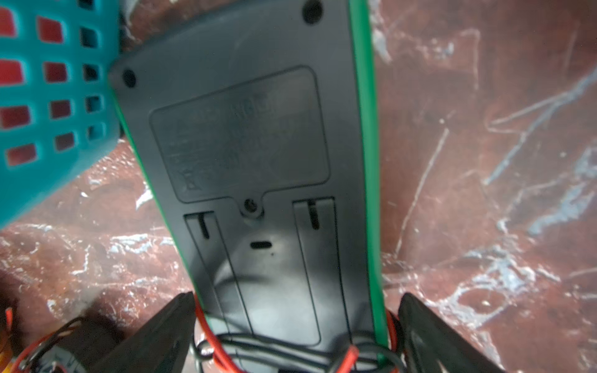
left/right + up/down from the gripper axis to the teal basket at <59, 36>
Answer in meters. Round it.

left: 0.07 meters, up: 0.10 meters

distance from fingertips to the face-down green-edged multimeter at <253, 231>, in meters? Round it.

0.04 meters

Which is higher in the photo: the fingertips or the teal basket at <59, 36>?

the teal basket at <59, 36>

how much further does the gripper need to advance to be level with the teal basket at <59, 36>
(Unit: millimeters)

12 millimeters

